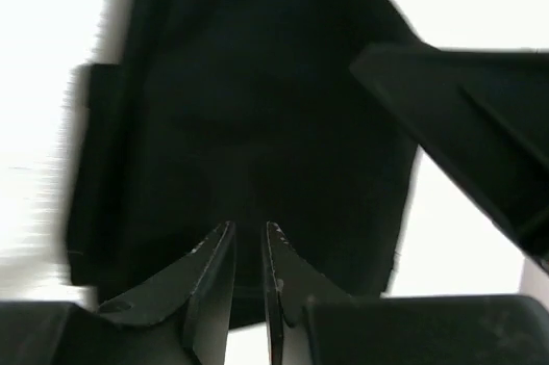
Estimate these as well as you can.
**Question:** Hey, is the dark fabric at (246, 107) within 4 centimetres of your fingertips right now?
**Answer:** no

